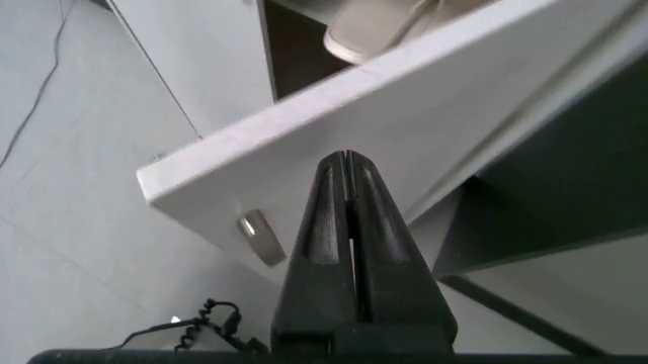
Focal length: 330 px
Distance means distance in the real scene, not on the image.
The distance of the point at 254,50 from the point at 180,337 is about 761 millimeters.
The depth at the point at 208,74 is 588 millimeters.
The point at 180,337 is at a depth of 850 millimeters.
